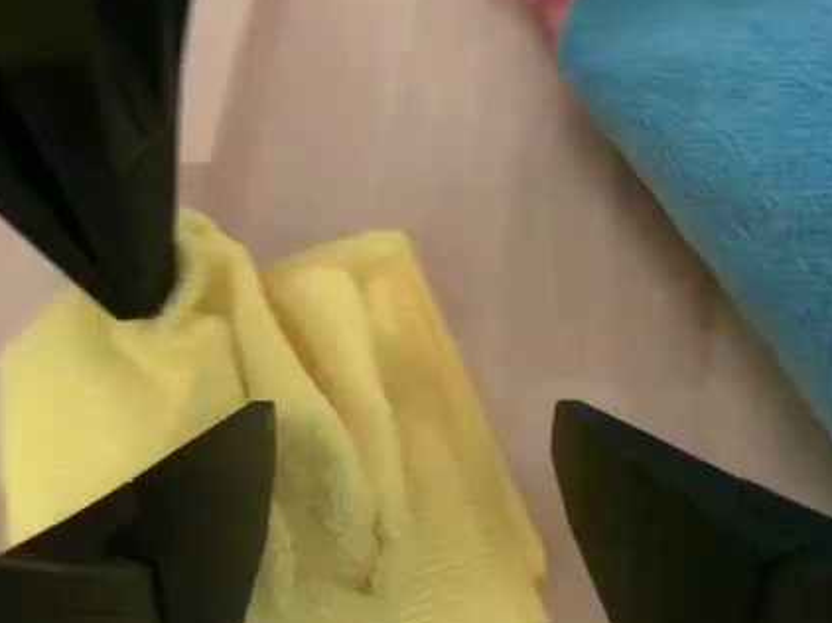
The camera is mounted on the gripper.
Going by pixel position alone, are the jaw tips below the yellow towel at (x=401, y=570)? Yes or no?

no

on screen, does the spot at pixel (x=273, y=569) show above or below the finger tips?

below

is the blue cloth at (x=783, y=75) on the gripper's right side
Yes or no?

yes

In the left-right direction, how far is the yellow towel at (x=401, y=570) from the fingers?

0.003 m to the left

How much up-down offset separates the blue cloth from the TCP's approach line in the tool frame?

0.056 m up

